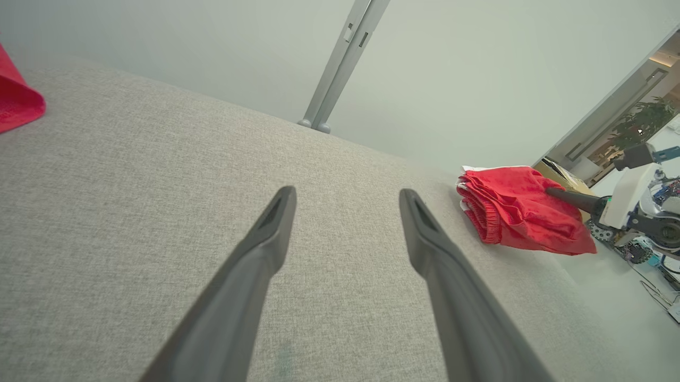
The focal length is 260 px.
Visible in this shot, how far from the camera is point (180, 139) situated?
0.234m

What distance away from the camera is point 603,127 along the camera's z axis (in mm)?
3055

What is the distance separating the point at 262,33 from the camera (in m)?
0.486

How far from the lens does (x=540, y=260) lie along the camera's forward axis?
413mm

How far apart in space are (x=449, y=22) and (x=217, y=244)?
66.4cm

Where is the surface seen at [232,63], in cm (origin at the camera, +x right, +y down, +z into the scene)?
(-20.7, -23.8, 50.4)

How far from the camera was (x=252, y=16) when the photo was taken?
0.458 metres

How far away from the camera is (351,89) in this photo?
63.9cm

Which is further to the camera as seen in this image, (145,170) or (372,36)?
(372,36)

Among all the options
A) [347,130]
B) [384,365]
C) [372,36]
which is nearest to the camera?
[384,365]

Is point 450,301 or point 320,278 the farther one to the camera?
point 320,278

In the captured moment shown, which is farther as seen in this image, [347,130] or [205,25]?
[347,130]

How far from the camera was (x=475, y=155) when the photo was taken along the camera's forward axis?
90.0 centimetres

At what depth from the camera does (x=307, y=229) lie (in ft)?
0.748

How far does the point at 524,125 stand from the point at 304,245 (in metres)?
0.938

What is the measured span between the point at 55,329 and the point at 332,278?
0.512 ft

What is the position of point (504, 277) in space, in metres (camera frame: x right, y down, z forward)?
(0.207, 0.116, 0.319)

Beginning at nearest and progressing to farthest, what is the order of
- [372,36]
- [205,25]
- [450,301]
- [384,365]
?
[450,301] < [384,365] < [205,25] < [372,36]

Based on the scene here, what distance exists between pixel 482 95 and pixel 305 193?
27.64 inches

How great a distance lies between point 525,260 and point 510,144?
0.660 metres

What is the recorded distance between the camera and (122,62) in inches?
16.70

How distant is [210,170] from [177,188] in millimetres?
35

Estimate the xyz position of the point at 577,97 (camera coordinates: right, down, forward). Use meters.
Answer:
(0.776, -0.285, 0.810)
